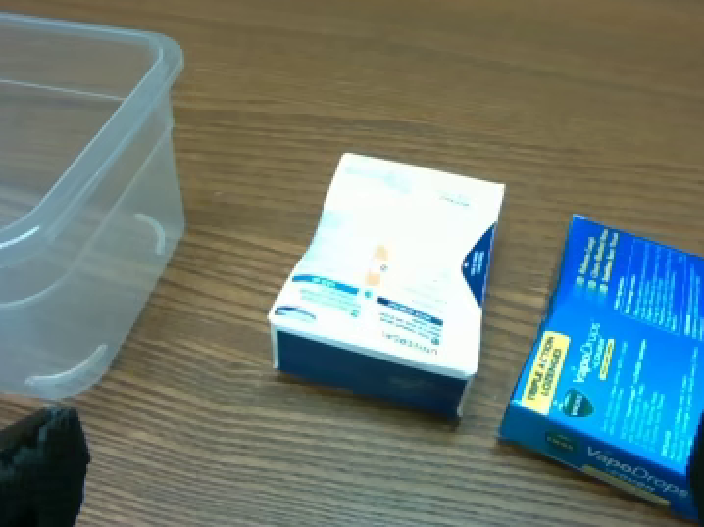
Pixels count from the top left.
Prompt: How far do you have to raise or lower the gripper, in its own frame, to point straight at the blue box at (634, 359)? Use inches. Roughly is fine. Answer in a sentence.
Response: In gripper coordinates, the vertical correction needed to align with the blue box at (634, 359) is 3in down.

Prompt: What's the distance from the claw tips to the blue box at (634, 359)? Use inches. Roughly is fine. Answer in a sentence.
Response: The distance separating the blue box at (634, 359) from the fingertips is 7in.

